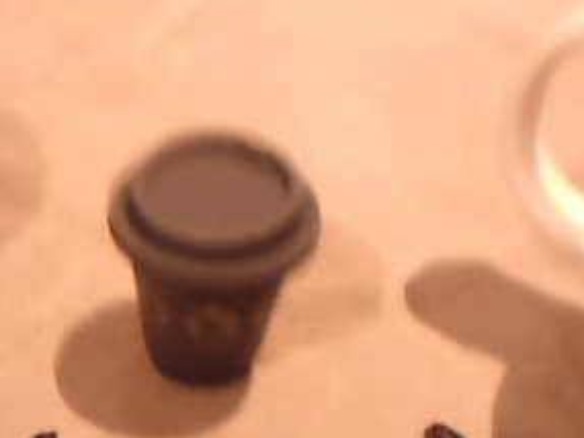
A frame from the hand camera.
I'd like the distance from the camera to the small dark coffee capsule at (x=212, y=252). 5.7 inches.
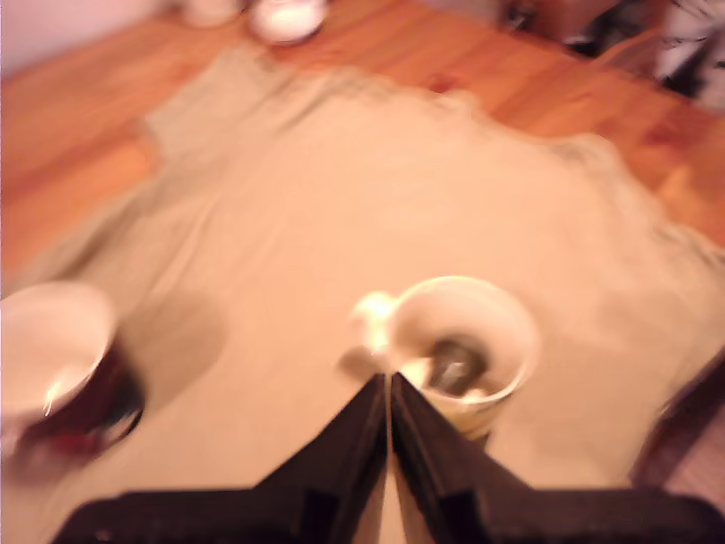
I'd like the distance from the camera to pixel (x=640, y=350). 14.2 inches.
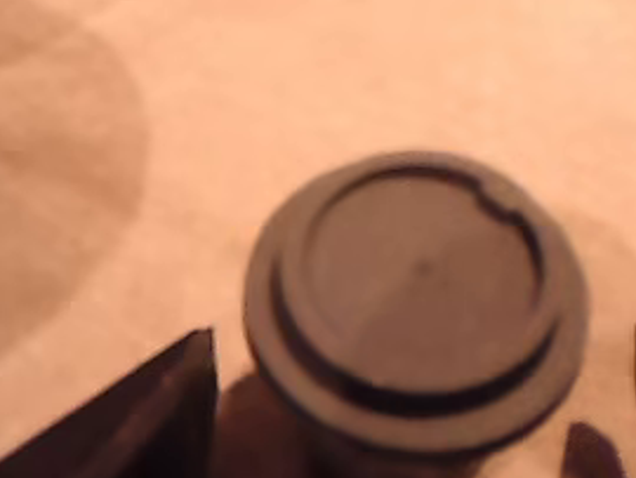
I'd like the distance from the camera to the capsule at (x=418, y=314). 4.3 inches.
